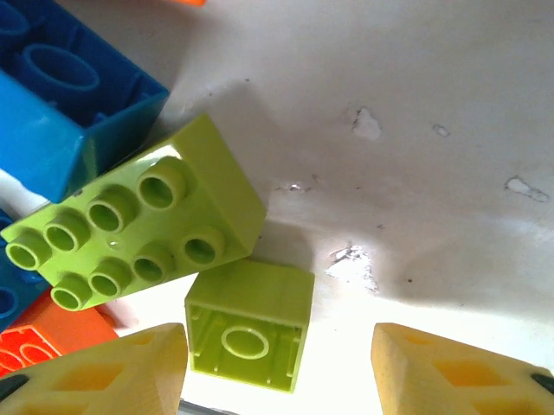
**Should the TCP slide left or right to align with the green brick located at (177,212)?**
Left, as far as I can tell.

**How big a vertical shift, in the gripper's frame, aims the gripper at the green brick located at (177,212)?**
Jog 3.9 cm up.

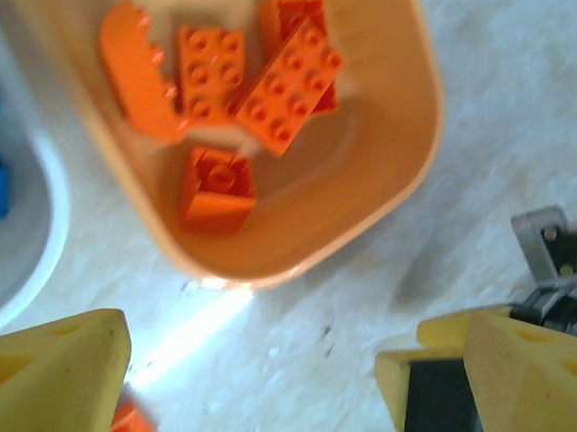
**Should the TCP slide left or right to align with the studs-up orange-red lego located at (211,53)?**
Left, as far as I can tell.

**How big a vertical shift, in the gripper's frame, aims the gripper at the studs-up orange-red lego located at (211,53)?**
Jog 3.8 cm up.

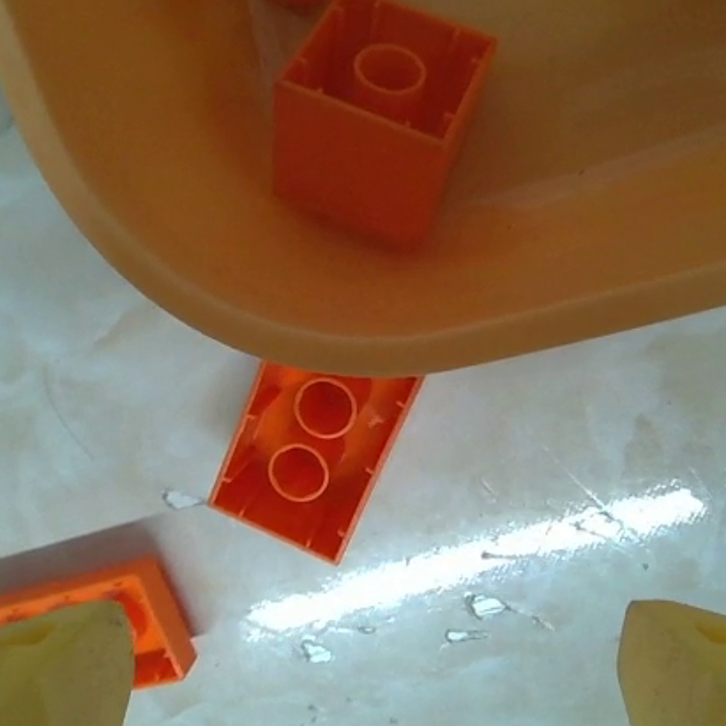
**Should the TCP slide left or right to align with the orange container located at (702,135)?**
Right, as far as I can tell.

**How big a vertical shift, in the gripper's frame, aims the gripper at the orange container located at (702,135)?**
Jog 5.6 cm up.

